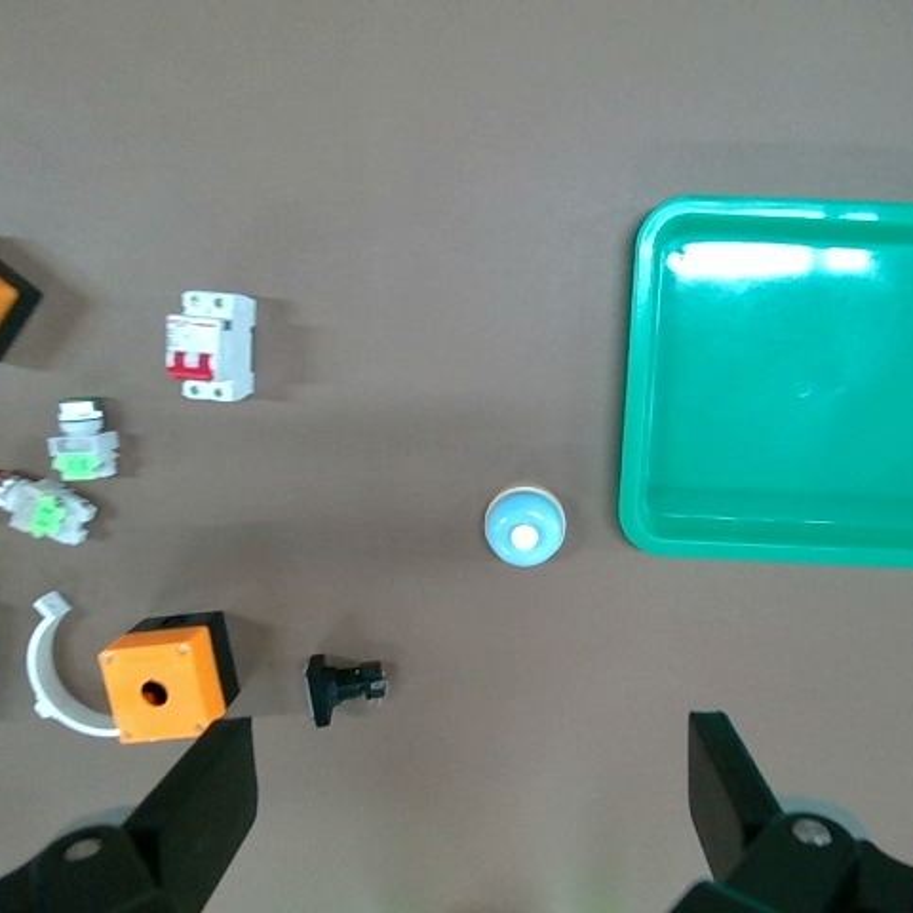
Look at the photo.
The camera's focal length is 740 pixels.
- Give your best guess for how wide the white rectangular circuit breaker at <208, 337> is. [m]
- 0.06 m.
